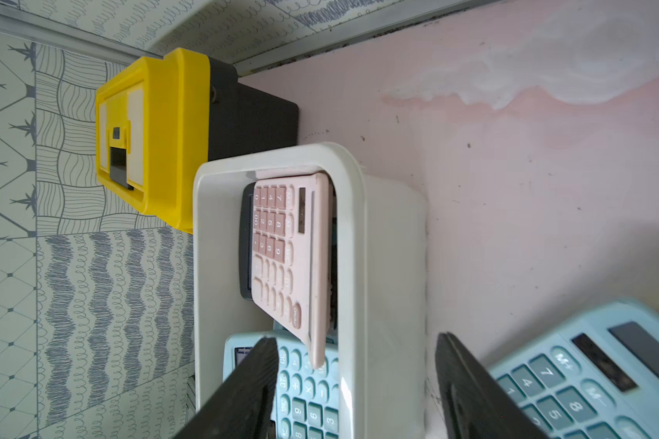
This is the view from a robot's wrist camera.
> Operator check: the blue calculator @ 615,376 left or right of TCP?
right
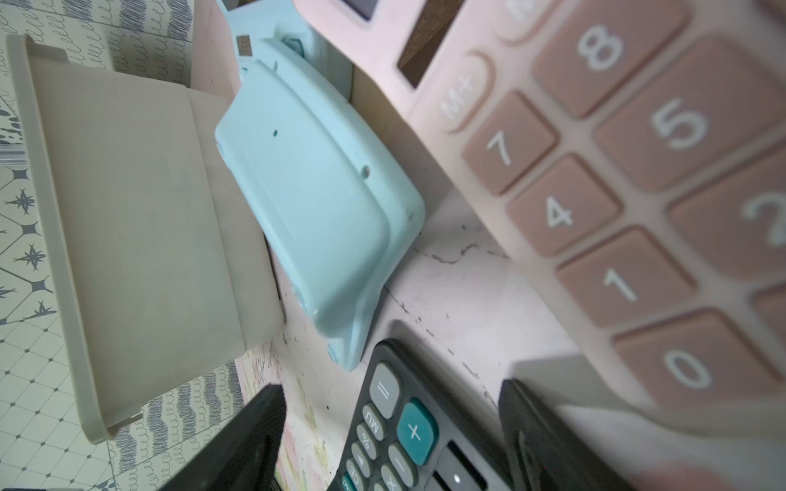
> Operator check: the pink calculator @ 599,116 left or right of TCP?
right
